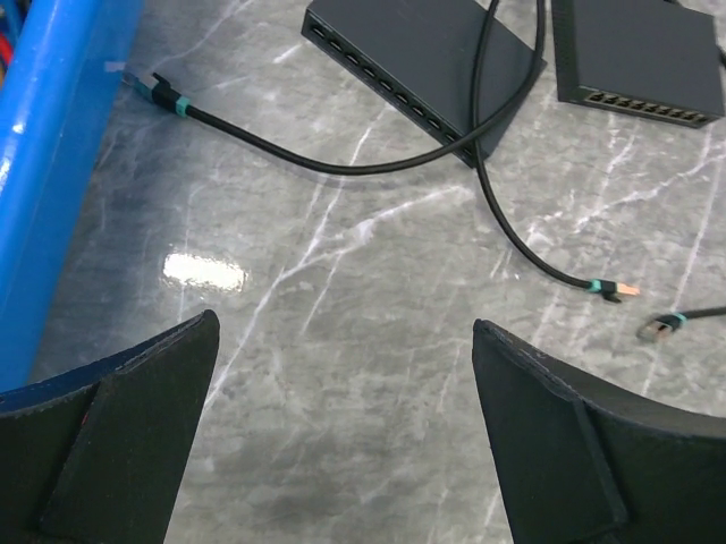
deeper object, point 395,330 vs point 641,200:
point 641,200
deeper object, point 481,218 vs point 123,266:
point 481,218
deeper object, point 664,219 vs point 533,254:
point 664,219
point 225,70 depth:
29.2cm
